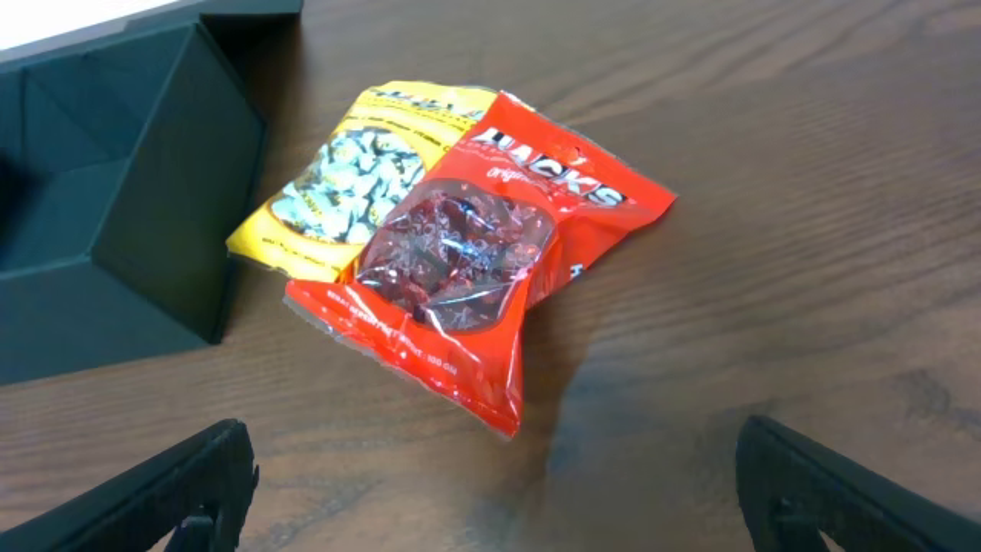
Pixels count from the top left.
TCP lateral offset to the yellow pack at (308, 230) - left 92 mm
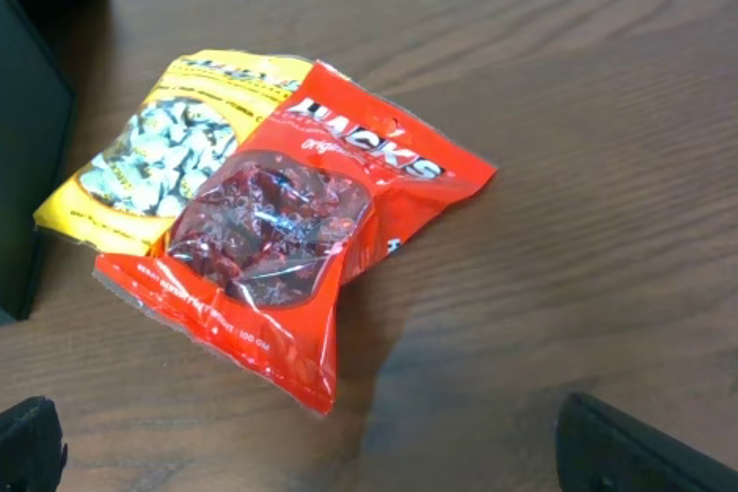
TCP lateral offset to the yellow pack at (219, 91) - left 47 mm
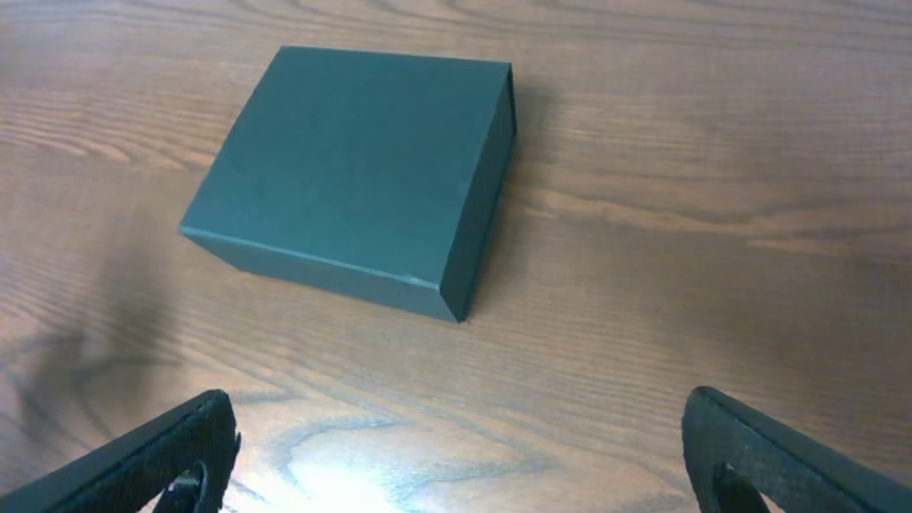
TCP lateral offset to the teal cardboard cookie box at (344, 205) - left 73 mm
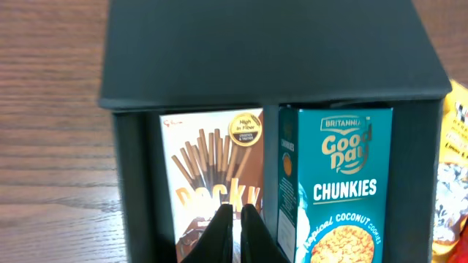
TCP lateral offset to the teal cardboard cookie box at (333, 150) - right 72 mm
